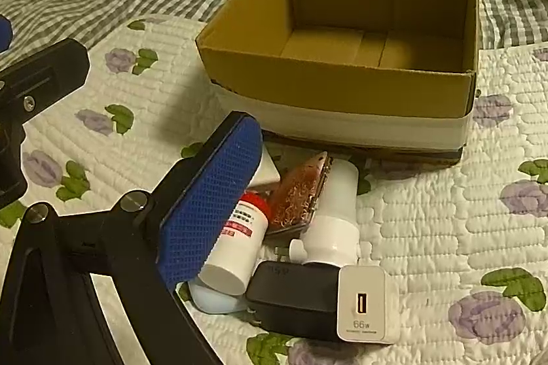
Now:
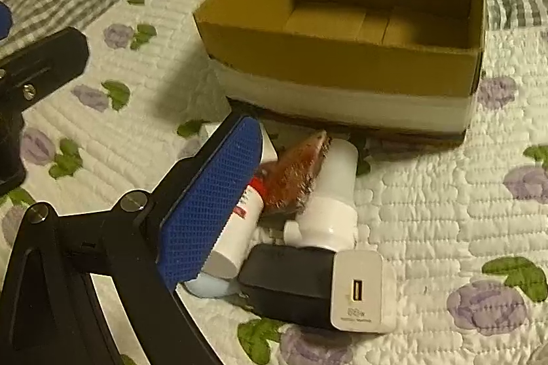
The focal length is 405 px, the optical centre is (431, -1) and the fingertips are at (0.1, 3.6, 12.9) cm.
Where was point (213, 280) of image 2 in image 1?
[222, 297]
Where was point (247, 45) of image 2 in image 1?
[247, 70]
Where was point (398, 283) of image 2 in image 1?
[401, 296]
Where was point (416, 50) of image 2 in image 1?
[412, 73]
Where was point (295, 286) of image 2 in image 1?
[301, 301]
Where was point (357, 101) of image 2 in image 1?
[356, 123]
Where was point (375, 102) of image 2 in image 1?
[373, 123]
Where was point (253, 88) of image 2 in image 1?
[254, 112]
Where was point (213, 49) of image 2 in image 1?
[214, 74]
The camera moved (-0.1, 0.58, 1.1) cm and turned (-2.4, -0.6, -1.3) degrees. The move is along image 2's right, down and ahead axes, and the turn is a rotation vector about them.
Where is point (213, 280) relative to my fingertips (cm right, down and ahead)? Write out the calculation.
In image 1: (222, 297)
Lens distortion: too large to triangulate
Estimated depth ~ 18.5 cm
Right of the camera ~ -14.1 cm
Down from the camera ~ 18.1 cm
Offset = (right, down, depth) - fingertips = (-14.1, 18.1, 18.5) - (0.1, 3.6, 12.9) = (-14.2, 14.5, 5.6) cm
Would the fingertips close on that exact spot? no
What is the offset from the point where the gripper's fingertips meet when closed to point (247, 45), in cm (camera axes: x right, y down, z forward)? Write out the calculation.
In image 1: (247, 70)
Lens distortion: too large to triangulate
Estimated depth ~ 27.2 cm
Right of the camera ~ -13.5 cm
Down from the camera ~ 3.3 cm
Offset = (right, down, depth) - fingertips = (-13.5, 3.3, 27.2) - (0.1, 3.6, 12.9) = (-13.6, -0.3, 14.3) cm
Would the fingertips close on that exact spot? no
